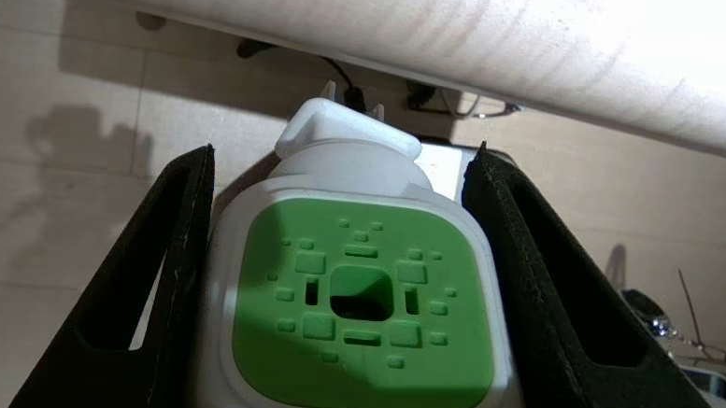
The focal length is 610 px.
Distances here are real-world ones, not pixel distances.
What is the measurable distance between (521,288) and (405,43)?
0.719 ft

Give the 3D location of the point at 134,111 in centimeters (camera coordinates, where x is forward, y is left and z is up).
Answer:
(93.4, 36.7, 14.8)

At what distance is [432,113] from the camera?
3.514 feet

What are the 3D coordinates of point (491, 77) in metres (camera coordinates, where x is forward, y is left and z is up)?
(0.319, -0.064, 0.065)

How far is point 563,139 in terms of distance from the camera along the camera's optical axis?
116.5 centimetres

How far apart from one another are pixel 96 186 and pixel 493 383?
0.969 m

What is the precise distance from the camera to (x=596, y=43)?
0.300m

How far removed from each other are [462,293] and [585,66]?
253 millimetres

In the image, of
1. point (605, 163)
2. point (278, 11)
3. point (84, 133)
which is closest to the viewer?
point (278, 11)

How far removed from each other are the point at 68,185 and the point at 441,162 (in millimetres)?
584

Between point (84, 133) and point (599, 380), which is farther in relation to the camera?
point (84, 133)

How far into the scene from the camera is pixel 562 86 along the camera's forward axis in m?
0.320

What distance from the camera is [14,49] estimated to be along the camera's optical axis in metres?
0.873

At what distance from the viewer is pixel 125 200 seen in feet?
3.118

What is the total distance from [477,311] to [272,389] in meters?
0.030

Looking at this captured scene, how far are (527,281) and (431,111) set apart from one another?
1.000m

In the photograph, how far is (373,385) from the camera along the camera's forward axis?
75 millimetres

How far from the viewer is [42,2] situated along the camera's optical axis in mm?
877

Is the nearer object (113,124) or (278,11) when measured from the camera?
(278,11)

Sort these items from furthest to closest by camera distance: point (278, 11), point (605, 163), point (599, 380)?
point (605, 163) > point (278, 11) > point (599, 380)

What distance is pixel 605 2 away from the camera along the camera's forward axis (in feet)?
0.961

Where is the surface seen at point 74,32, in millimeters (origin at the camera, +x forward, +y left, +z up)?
(893, 450, 269)
